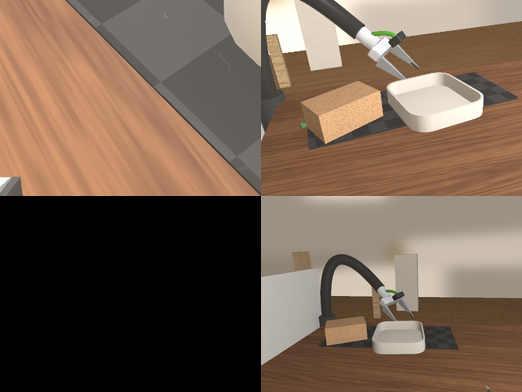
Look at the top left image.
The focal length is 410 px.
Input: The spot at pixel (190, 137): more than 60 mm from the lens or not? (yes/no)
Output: Yes.
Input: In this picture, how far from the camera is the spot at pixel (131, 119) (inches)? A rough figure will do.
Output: 6 in.
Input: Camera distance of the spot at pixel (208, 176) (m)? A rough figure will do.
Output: 0.13 m.
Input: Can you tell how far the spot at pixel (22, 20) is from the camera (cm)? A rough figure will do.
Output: 19 cm.
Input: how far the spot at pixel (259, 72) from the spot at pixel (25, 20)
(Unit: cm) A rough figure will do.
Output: 11 cm.
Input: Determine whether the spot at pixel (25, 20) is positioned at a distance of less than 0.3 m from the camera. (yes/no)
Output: Yes.
